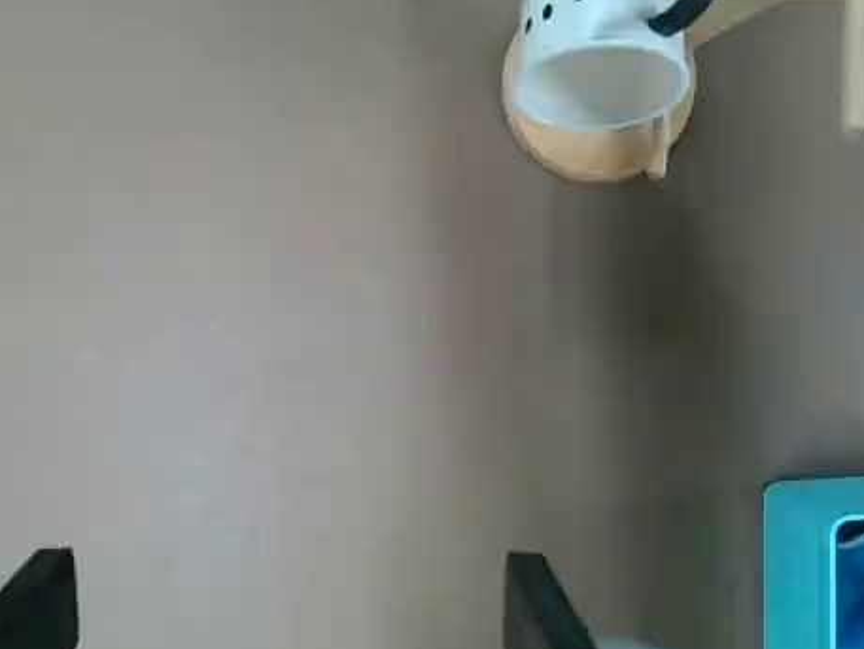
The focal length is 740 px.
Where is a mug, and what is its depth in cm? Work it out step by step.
Position in the image: (605, 67)
Endpoints: (522, 9), (691, 23)
Apparent size = √((691 − 522)² + (23 − 9)²) = 170 px
Physical size ≈ 9.0 cm
Distance from the camera = focal length × physical size ÷ apparent size = 740 × 9.0 ÷ 170 = 39.2 cm
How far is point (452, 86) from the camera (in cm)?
58.2
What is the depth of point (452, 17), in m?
0.58
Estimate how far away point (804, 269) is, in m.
0.59
